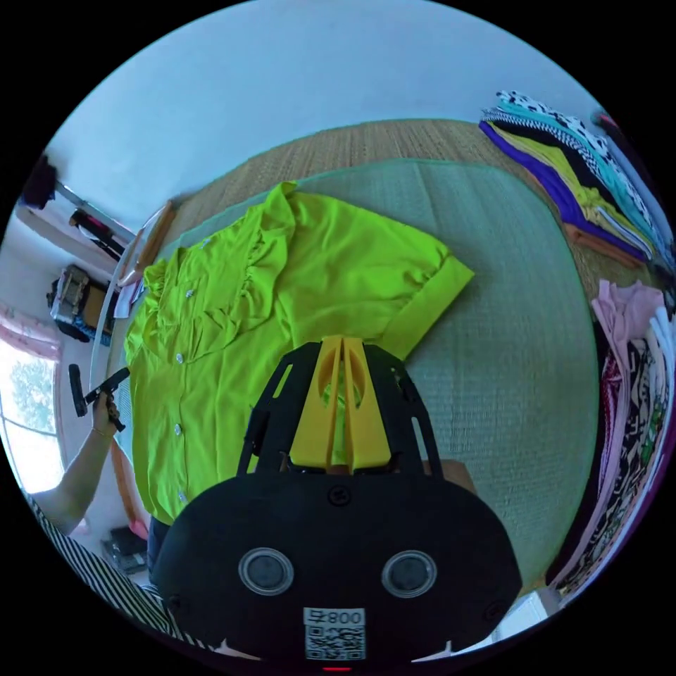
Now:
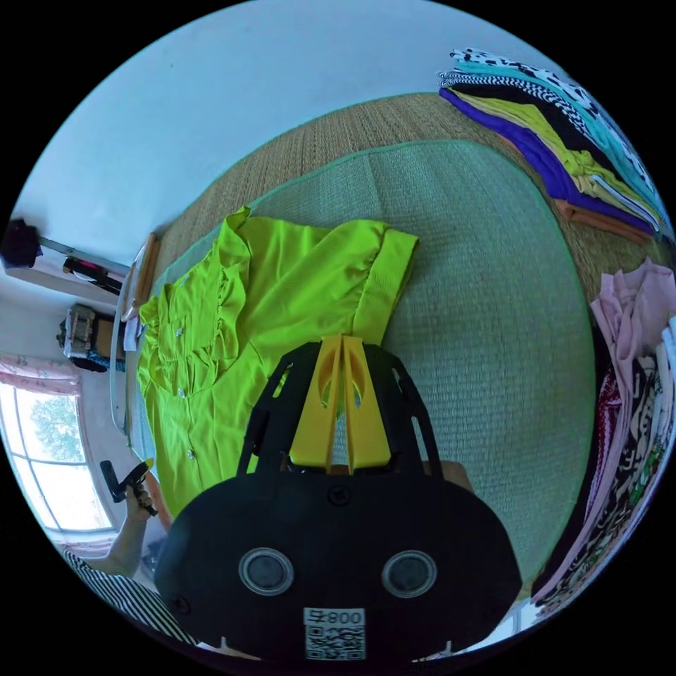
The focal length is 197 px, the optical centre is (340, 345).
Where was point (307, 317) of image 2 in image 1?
[357, 284]
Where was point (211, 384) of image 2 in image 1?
[223, 346]
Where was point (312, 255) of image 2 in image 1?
[365, 232]
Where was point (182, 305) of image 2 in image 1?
[197, 268]
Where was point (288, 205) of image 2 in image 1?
[337, 189]
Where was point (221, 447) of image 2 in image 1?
[222, 420]
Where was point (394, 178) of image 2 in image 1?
[440, 186]
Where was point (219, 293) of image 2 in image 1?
[250, 254]
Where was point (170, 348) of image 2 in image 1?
[172, 311]
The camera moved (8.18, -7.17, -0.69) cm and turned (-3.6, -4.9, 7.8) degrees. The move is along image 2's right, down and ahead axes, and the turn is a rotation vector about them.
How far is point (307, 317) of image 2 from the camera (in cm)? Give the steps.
Match in image 1: (357, 284)
Lens distortion: small
Without the rotation = (357, 284) rotated by (3.6, 4.9, -7.8) degrees = (365, 267)
Shift in x = 365 - 307 = 58 px
Pixels from centre = 365 - 340 = 25 px
Depth = (focal length * move right - pixels from centre * move ahead) / shift = (197 * 8.18 - 25 * (-0.69)) / 58 = (1611.46 - (-17.25)) / 58 = 1628.71 / 58 = 28.1 cm
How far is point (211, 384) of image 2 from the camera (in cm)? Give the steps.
Match in image 1: (223, 346)
Lens distortion: too large to triangulate
Depth: about 36.5 cm
